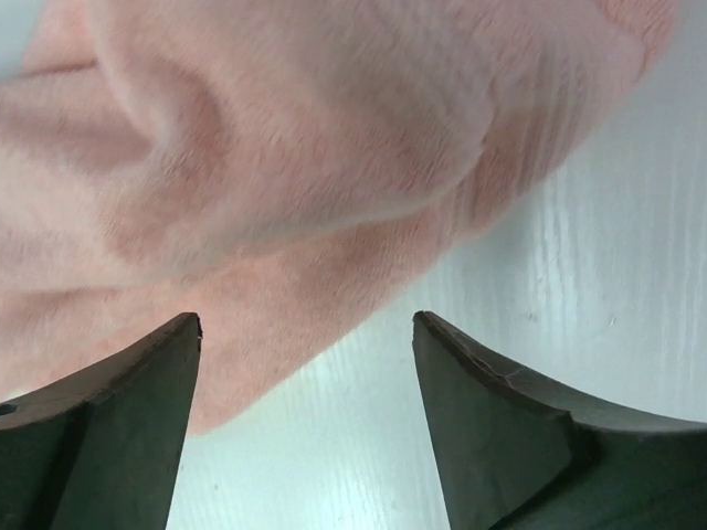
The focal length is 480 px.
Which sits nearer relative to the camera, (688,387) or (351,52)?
(351,52)

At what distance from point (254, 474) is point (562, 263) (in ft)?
0.567

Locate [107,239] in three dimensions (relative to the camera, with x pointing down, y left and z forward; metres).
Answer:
(-0.010, 0.096, 0.178)

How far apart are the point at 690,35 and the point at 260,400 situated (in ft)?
0.670

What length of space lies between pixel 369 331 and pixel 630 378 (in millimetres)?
95

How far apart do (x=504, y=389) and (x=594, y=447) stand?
31mm

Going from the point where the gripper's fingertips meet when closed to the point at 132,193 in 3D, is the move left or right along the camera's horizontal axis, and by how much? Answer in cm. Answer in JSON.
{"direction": "left", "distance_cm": 6.8}

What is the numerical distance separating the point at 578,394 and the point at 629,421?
0.020 meters

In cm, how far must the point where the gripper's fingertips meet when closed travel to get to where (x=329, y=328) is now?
4.9

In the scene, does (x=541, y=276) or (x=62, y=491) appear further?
(x=541, y=276)

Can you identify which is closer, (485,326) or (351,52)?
(351,52)

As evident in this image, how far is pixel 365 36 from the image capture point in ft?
0.502

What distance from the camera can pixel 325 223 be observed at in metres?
0.174

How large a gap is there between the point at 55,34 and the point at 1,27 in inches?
1.27

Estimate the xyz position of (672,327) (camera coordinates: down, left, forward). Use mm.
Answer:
(21, -108, 172)

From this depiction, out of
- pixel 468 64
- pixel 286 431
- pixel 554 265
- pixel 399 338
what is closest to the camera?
pixel 468 64

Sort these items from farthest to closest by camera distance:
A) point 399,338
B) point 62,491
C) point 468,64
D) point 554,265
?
point 399,338, point 554,265, point 468,64, point 62,491

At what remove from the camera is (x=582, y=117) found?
0.157 meters

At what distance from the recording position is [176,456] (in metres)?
0.121

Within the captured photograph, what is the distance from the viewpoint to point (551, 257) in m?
0.173

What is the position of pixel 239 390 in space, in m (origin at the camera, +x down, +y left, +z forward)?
(0.058, 0.053, 0.217)

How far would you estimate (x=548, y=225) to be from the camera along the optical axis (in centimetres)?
17.0

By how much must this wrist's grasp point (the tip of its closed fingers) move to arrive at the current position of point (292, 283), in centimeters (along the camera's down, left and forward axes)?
(-1.0, 0.9, 4.3)

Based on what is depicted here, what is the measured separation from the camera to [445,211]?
6.80 inches

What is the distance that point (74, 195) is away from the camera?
0.584 feet

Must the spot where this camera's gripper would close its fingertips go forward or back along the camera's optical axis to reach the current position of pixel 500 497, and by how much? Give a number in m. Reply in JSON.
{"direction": "back", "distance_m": 0.064}

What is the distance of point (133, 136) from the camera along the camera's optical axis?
0.177 meters
